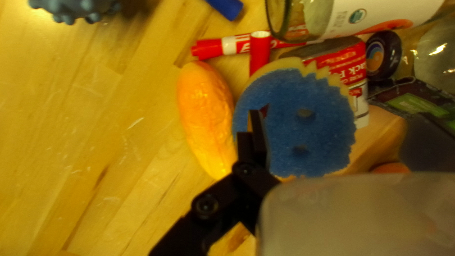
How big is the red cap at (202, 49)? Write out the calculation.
True size ≈ 2.7 cm
Edge pixels: (191, 51), (221, 47)
Size in pixels = sqrt((221 - 191)^2 + (51 - 47)^2) = 30 px
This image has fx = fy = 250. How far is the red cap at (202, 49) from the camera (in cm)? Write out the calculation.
Distance = focal length * true size / size in pixels = 250 * 2.7 / 30 = 22.5 cm
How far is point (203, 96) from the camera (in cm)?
20.8
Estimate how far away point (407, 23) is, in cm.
18.6
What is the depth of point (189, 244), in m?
0.083
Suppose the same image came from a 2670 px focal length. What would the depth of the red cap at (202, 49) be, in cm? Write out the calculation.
Distance = focal length * true size / size in pixels = 2670 * 2.7 / 30 = 240.3 cm
